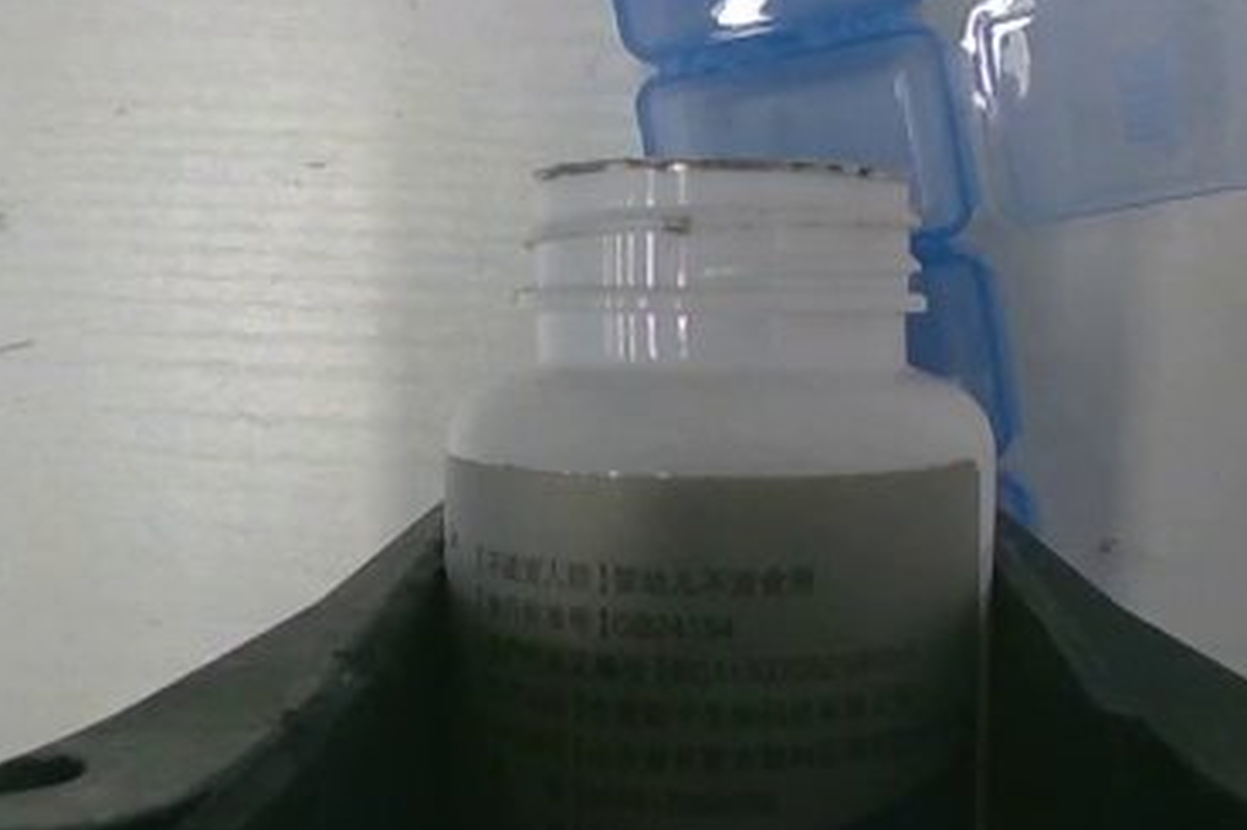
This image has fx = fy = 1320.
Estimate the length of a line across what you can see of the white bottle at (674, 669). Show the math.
Actual span ≈ 4.4 cm
Edge pixels: (459, 669), (980, 669)
Span in pixels = 980 - 459 = 521 px
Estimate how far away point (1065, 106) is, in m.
0.155
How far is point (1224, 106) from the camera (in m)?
0.147
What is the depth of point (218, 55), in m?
0.182
